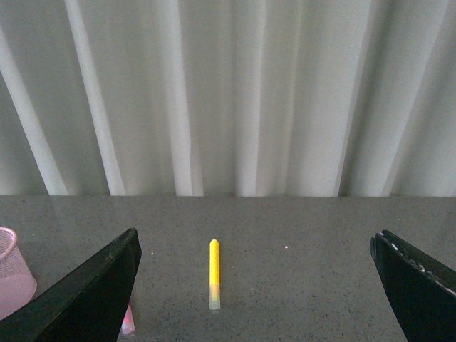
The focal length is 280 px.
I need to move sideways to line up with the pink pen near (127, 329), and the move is 5.6 inches to the left.
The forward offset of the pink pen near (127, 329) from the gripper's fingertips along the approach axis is 5.6 inches.
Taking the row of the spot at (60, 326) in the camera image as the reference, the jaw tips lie above it.
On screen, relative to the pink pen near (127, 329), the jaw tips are higher.
